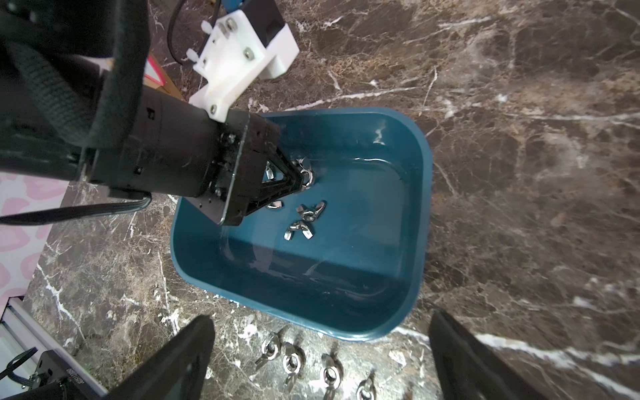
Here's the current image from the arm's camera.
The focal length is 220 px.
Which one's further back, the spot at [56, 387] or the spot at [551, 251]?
spot at [56, 387]
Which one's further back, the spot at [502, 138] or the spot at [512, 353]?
spot at [502, 138]
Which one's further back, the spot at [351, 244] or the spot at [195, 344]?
spot at [351, 244]
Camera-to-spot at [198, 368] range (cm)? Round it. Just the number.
9
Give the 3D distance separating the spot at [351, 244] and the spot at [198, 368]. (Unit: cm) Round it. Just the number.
16
